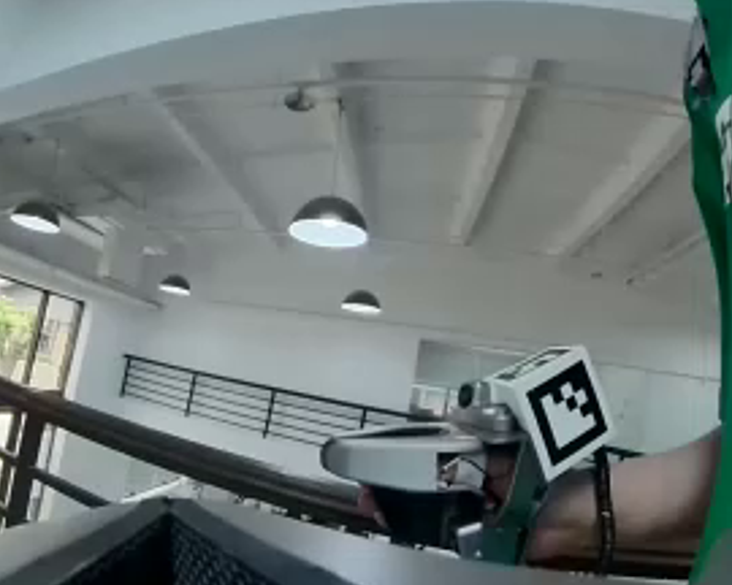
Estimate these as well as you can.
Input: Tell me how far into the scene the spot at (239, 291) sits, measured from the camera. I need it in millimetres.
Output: 6302 mm.
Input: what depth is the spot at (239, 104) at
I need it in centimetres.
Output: About 332.6 cm.
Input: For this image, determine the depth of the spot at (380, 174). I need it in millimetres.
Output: 4685 mm, roughly.
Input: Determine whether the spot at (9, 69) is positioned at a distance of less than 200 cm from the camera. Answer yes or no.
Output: Yes.
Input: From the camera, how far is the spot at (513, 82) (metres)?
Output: It's about 3.051 m away.
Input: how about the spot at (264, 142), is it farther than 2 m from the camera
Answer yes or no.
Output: Yes.
